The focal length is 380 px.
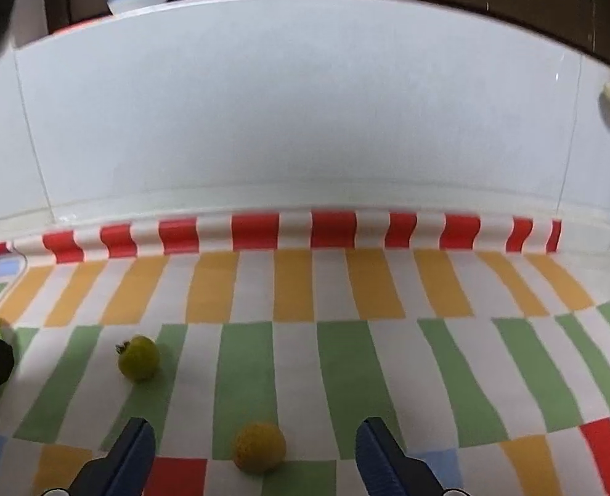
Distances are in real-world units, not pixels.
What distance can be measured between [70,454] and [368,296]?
0.248 m

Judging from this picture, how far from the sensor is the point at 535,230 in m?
0.378

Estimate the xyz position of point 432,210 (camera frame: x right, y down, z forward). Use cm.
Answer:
(12.9, -4.1, 37.0)

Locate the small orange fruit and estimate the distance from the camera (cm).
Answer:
(259,446), 16.4 cm

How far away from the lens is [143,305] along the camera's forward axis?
29.3cm

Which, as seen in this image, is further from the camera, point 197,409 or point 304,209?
point 304,209

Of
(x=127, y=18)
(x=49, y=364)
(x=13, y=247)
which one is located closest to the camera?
(x=49, y=364)

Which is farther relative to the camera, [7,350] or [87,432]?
[87,432]

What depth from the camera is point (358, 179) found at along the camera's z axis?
1.216ft

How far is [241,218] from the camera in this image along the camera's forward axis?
1.152 ft

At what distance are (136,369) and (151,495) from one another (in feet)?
0.277

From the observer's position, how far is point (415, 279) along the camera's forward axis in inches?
13.04

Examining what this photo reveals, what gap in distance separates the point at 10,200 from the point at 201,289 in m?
0.265

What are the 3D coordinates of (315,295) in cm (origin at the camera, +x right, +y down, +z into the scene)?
(0.8, 3.8, 30.8)

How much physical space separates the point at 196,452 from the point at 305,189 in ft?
0.859

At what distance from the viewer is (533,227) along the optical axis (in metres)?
0.375

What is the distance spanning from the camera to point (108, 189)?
351mm

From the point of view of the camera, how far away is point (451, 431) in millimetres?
193
